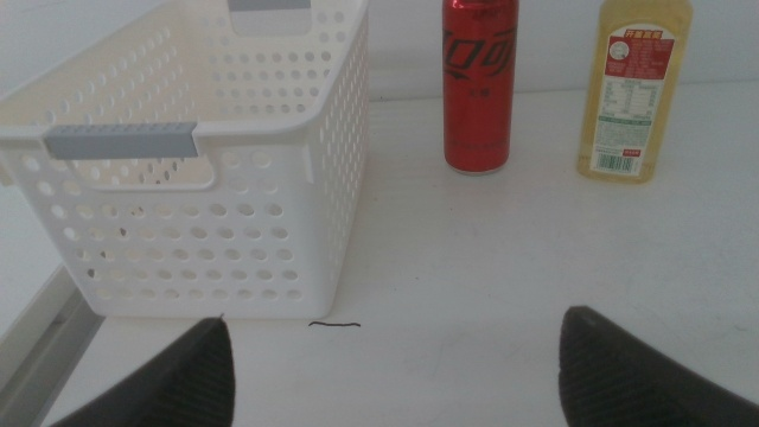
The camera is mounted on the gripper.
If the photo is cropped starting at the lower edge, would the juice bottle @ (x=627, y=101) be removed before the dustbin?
No.
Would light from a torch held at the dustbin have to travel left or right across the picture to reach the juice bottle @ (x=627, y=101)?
Right.
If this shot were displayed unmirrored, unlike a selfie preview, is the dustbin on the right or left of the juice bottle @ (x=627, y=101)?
Left.
